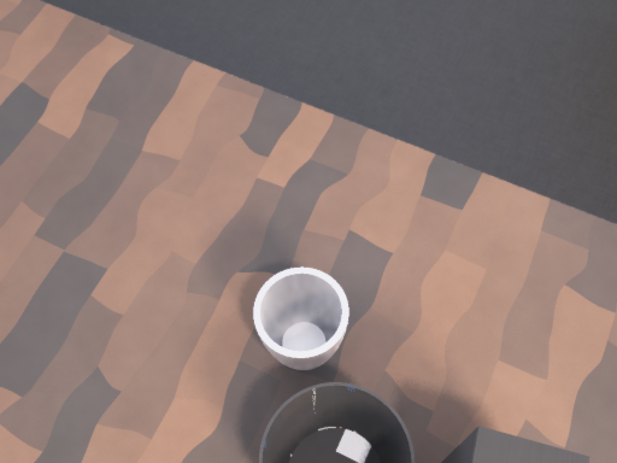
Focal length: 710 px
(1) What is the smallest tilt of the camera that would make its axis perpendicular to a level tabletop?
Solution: Around 26 deg
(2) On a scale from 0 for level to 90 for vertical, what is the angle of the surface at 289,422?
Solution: Around 84 deg
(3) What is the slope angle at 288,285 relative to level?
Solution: Around 86 deg
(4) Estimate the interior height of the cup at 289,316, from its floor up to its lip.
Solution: Around 0.06 m
